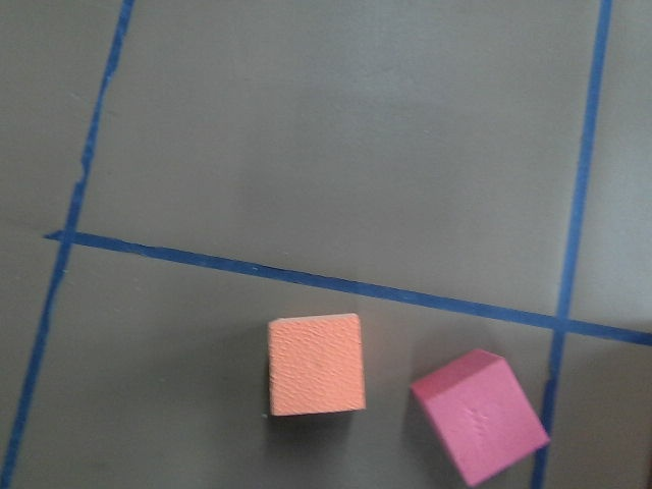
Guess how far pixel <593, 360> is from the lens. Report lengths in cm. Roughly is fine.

37

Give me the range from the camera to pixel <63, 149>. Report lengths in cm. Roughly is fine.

39

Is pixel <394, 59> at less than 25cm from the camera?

No

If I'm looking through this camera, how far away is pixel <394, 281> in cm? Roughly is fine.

37

